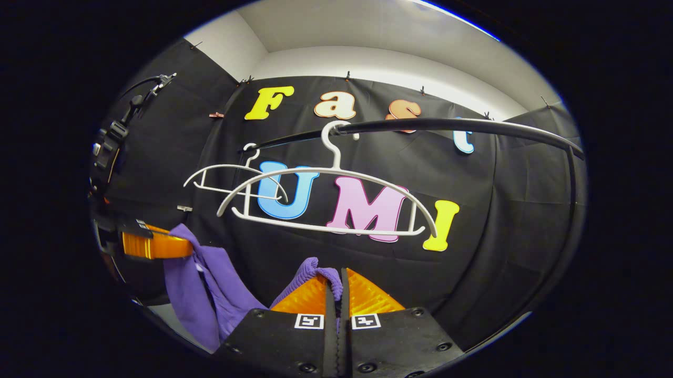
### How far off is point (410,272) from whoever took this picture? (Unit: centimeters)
70.0 centimeters

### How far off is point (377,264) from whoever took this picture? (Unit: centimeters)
71.8 centimeters

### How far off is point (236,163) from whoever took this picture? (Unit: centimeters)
86.7 centimeters

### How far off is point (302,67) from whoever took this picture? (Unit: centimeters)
103.1 centimeters

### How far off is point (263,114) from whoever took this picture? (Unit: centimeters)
84.9 centimeters

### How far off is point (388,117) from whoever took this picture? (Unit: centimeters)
79.9 centimeters

